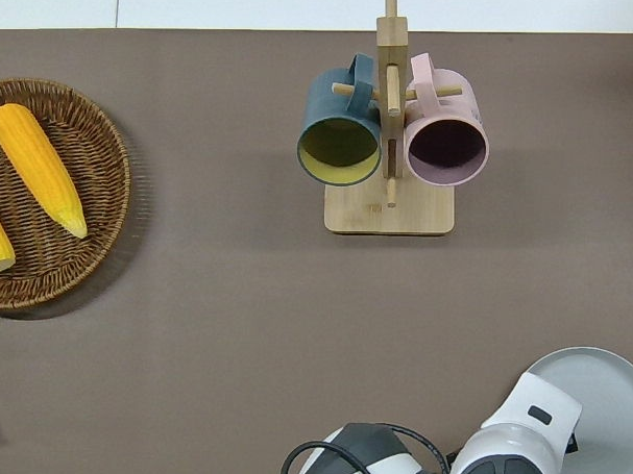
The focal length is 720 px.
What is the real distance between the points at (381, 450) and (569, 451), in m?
0.25
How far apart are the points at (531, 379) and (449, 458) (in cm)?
15.1
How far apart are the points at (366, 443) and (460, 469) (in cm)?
8.8
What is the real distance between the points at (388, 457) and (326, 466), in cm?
5.0
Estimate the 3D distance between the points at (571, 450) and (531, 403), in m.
0.12
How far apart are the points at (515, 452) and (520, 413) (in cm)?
13.1
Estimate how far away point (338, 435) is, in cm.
58.1
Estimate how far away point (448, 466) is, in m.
0.76
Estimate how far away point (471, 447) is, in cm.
54.0
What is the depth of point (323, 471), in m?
0.55
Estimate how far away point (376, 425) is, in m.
0.60
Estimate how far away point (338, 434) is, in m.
0.58
